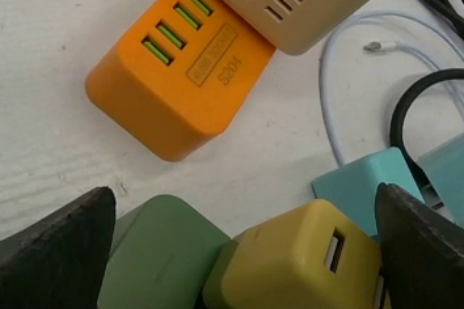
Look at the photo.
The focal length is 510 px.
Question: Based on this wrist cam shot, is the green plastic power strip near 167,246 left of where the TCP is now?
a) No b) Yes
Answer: b

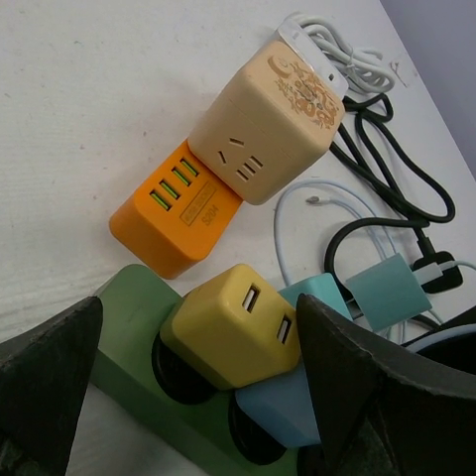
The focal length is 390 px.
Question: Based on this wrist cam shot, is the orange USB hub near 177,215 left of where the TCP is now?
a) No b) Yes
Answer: b

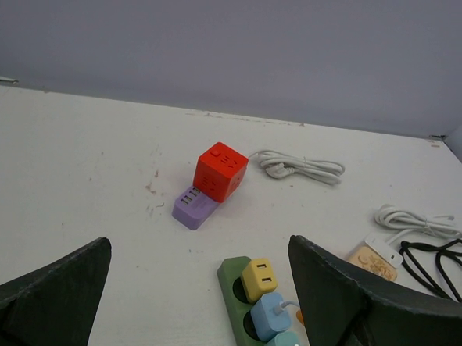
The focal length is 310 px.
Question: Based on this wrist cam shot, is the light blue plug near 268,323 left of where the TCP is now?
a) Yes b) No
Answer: b

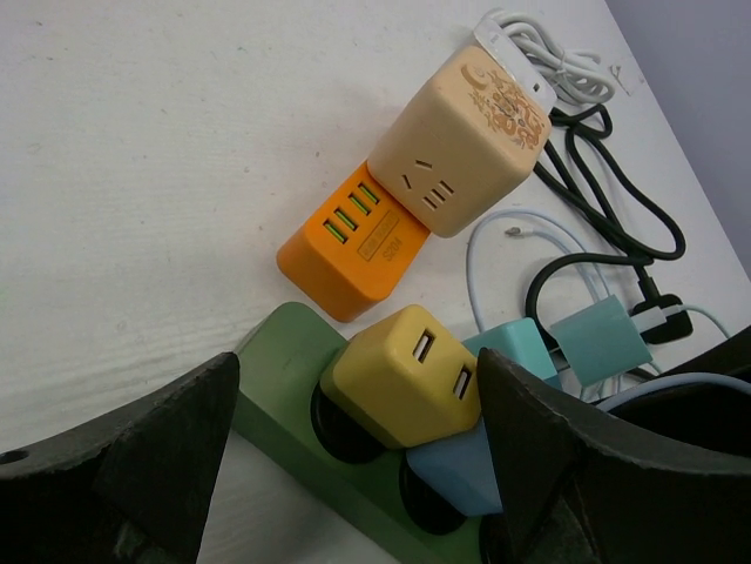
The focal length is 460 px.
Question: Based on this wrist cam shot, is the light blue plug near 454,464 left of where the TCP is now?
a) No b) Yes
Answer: a

